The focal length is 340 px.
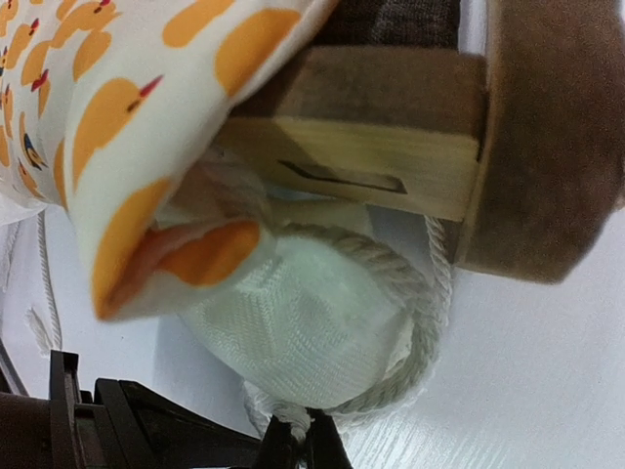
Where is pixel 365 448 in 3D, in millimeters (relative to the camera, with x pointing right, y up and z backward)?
(26, -91, -122)

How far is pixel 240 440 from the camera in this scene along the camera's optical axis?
0.11m

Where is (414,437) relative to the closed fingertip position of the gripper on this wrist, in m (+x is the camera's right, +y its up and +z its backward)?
(0.045, -0.030, -0.021)

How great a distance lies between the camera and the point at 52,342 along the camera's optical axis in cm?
24.3

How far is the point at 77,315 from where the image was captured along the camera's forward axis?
22.0 centimetres

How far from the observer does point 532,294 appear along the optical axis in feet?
0.34

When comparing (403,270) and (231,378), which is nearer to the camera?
(403,270)

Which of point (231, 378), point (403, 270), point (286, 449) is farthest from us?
point (231, 378)

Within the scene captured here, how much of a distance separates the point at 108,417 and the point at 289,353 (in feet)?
0.20

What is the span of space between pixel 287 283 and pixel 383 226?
64 mm

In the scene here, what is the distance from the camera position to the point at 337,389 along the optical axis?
82 mm

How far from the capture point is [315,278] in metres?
0.08

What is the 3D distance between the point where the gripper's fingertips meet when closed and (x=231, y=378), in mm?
72

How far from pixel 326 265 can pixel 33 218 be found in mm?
358

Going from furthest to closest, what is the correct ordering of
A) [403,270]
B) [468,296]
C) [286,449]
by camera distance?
[468,296], [403,270], [286,449]

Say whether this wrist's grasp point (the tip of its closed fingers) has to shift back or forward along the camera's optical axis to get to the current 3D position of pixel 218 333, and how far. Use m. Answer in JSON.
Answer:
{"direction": "back", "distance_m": 0.020}

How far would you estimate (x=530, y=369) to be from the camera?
9.9 cm

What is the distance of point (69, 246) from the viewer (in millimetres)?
233

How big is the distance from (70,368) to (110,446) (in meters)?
0.06

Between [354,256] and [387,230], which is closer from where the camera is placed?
[354,256]

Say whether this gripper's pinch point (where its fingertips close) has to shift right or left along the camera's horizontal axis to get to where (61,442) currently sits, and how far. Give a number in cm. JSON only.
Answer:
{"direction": "left", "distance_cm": 6.1}

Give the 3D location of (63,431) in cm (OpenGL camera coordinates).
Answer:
(-6.4, -5.2, -6.2)

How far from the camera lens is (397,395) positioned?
115 millimetres

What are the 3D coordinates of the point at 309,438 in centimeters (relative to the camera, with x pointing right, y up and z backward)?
(0.1, -4.8, -7.0)

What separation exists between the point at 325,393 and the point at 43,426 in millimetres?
83

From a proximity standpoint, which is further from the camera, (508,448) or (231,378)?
(231,378)

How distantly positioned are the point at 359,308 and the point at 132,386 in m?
0.09
